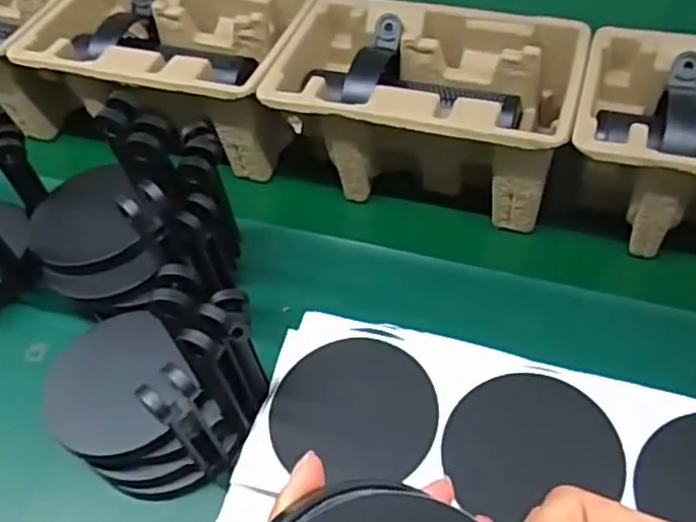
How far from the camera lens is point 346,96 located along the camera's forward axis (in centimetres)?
50.6

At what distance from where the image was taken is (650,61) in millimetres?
492

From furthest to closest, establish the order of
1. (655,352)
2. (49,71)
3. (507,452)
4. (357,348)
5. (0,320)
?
(49,71) > (0,320) > (655,352) > (357,348) > (507,452)

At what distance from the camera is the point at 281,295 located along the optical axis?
49.9cm

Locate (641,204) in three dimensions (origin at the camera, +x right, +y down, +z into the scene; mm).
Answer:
(203, -39, 461)

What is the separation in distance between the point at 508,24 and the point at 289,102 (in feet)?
0.619

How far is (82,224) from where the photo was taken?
49.6 centimetres

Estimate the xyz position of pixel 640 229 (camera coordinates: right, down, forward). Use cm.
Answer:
(21.1, -2.3, 48.2)

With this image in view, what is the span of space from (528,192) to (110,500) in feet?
1.127

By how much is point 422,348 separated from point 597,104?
261 mm

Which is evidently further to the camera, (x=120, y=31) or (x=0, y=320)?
(x=120, y=31)

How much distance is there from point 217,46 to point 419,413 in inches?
15.10

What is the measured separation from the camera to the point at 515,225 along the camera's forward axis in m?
0.523

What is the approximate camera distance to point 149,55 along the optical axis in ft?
1.786

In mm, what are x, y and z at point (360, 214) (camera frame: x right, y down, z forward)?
(10, -39, 573)

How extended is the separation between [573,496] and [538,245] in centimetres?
33.5

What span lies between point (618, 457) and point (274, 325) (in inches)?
9.60

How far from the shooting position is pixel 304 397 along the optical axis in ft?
1.311

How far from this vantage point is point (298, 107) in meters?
0.494

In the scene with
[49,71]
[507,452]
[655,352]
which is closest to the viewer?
[507,452]

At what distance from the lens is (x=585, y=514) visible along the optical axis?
227 millimetres

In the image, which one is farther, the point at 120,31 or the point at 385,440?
the point at 120,31

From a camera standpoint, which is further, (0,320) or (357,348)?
(0,320)
